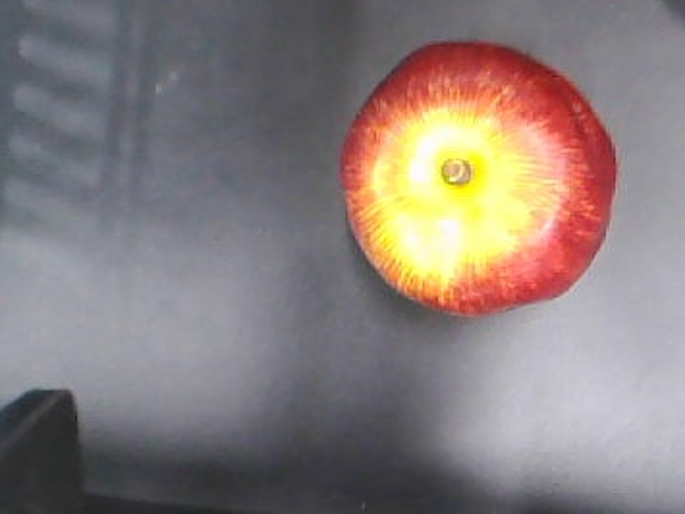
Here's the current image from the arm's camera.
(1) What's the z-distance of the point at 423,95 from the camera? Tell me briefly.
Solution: Somewhere near 0.234 m.
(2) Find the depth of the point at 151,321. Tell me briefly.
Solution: 0.331 m, roughly.
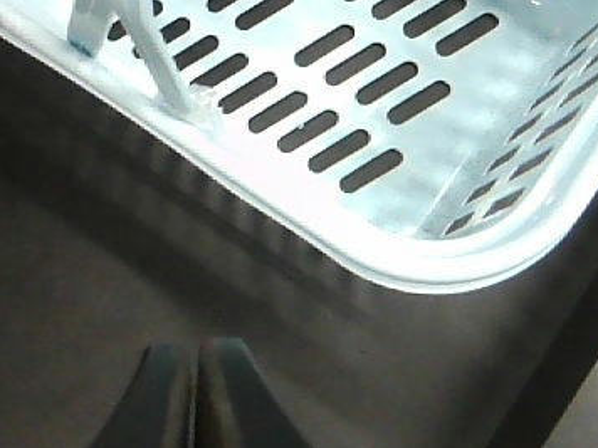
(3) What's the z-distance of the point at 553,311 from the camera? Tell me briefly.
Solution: Somewhere near 0.388 m.
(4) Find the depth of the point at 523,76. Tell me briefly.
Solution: 0.404 m, roughly.
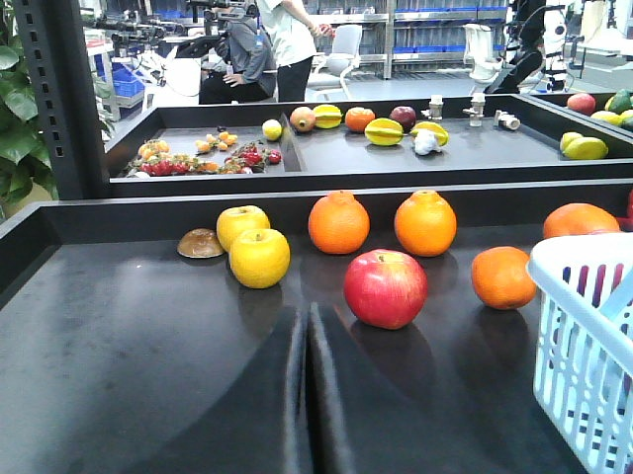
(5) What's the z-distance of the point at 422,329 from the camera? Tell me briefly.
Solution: Somewhere near 0.582 m.
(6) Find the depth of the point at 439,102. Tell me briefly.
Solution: 1.501 m, roughly.
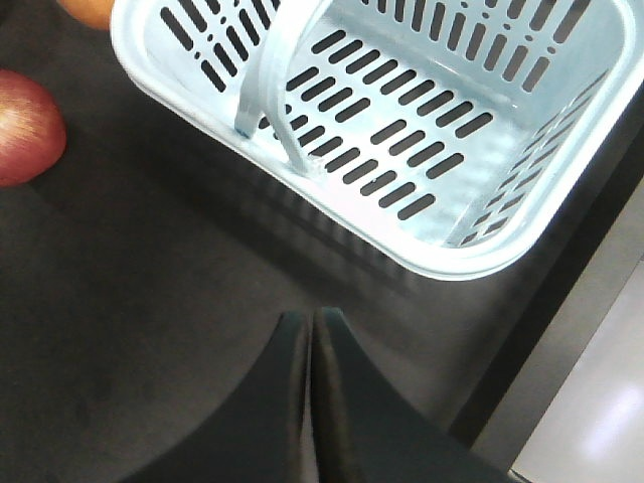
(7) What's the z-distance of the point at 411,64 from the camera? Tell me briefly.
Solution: Somewhere near 0.418 m.
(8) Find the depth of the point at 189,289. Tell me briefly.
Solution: 0.409 m, roughly.
